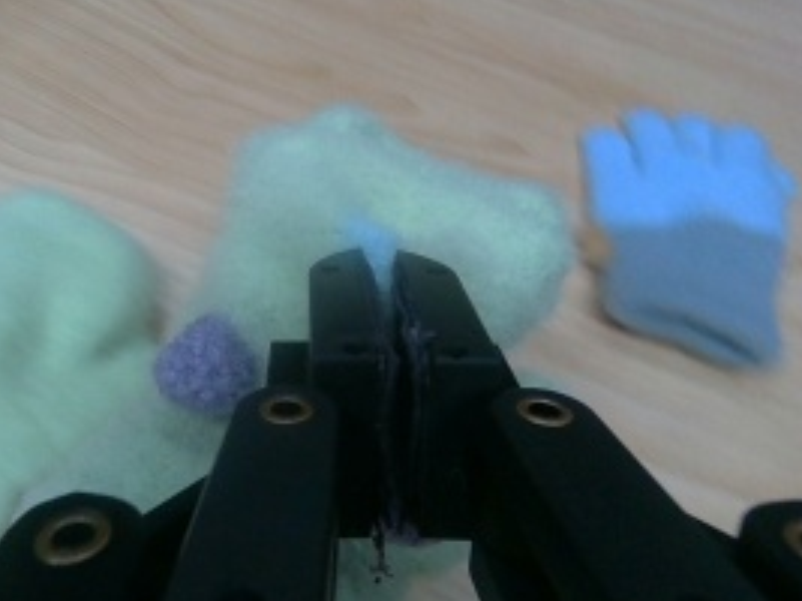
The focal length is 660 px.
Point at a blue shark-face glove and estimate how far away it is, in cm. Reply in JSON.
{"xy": [689, 187], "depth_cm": 25.5}
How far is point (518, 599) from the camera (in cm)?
6.4
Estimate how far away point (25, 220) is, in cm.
19.7
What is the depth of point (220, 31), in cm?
29.9
